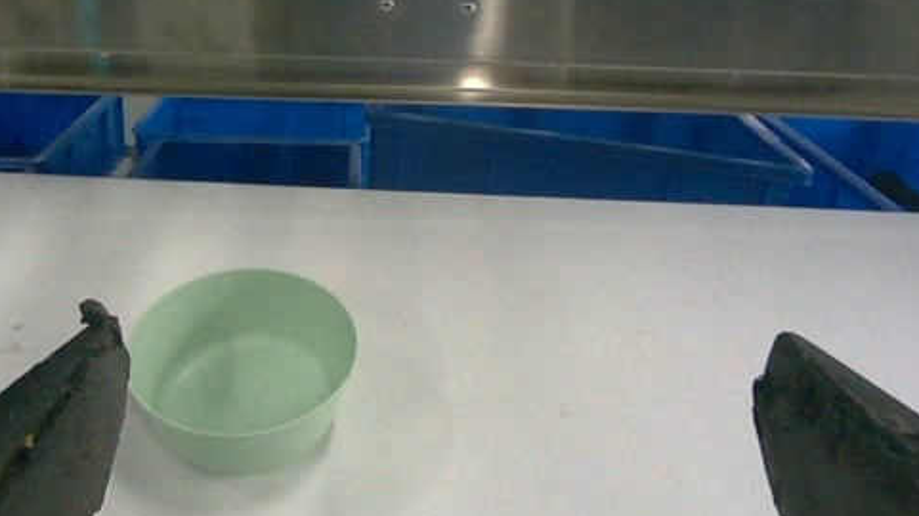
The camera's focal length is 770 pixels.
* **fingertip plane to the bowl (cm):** 24.8
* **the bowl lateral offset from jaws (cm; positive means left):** 9.1
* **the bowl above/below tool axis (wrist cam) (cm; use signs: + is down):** 24.7
